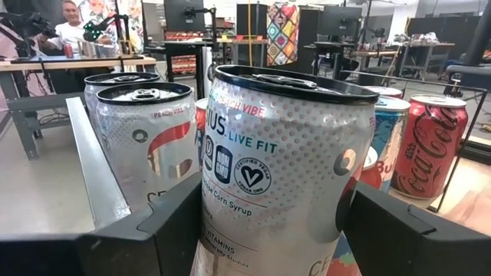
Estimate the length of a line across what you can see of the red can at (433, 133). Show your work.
Real span ≈ 12.6 cm
Opposite edges: (418, 197), (442, 95)
Apparent span = √((442 − 418)² + (197 − 95)²) = 105 px
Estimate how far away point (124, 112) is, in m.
0.13
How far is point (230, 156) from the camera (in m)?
0.07
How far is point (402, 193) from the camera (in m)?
0.32
